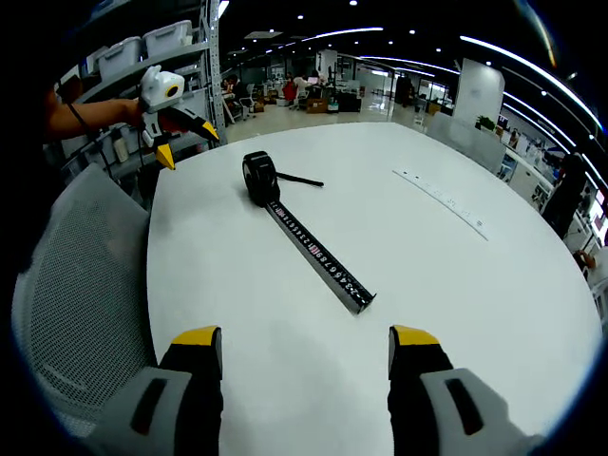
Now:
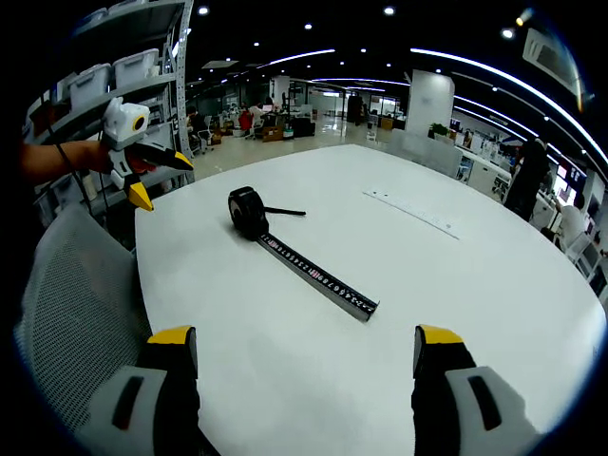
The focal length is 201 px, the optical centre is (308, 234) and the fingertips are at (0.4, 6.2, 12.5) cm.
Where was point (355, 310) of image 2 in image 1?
[347, 298]
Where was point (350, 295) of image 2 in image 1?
[345, 280]
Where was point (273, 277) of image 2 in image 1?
[273, 248]
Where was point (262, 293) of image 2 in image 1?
[256, 262]
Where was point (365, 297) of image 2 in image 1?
[361, 286]
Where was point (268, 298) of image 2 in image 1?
[260, 269]
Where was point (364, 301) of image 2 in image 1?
[359, 290]
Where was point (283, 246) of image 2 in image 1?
[289, 215]
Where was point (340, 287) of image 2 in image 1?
[337, 269]
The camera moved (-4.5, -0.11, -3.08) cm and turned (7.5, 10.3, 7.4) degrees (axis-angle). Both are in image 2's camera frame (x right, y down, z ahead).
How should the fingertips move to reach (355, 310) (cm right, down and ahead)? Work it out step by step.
In image 1: (347, 298)
Lens distortion: small
Without the rotation = (347, 298) rotated by (-7.5, -10.3, -7.4) degrees = (321, 323)
Disparity in x = 321 − 355 = -34 px
Pixels from centre = 321 − 308 = 13 px
Depth = (focal length × move right − pixels from centre × move ahead) ÷ disparity = (201 × (-4.5) − 13 × (-3.08)) ÷ (-34) = (-904.5 − (-40.04)) ÷ (-34) = -864.46 ÷ (-34) = 25.4 cm
Right of the camera ≈ 6.4 cm
Down from the camera ≈ 10.3 cm
Offset = (right, down, depth) − fingertips = (6.4, 10.3, 25.4) − (0.4, 6.2, 12.5) = (6.0, 4.1, 12.9) cm
Would the fingertips close on that exact spot? no
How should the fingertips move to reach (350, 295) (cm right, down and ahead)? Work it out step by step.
In image 1: (345, 280)
Lens distortion: small
Without the rotation = (345, 280) rotated by (-7.5, -10.3, -7.4) degrees = (317, 304)
Disparity in x = 317 − 350 = -33 px
Pixels from centre = 317 − 308 = 9 px
Depth = (focal length × move right − pixels from centre × move ahead) ÷ disparity = (201 × (-4.5) − 9 × (-3.08)) ÷ (-33) = (-904.5 − (-27.72)) ÷ (-33) = -876.78 ÷ (-33) = 26.6 cm
Right of the camera ≈ 5.8 cm
Down from the camera ≈ 8.6 cm
Offset = (right, down, depth) − fingertips = (5.8, 8.6, 26.6) − (0.4, 6.2, 12.5) = (5.4, 2.4, 14.1) cm
Would the fingertips close on that exact spot? no
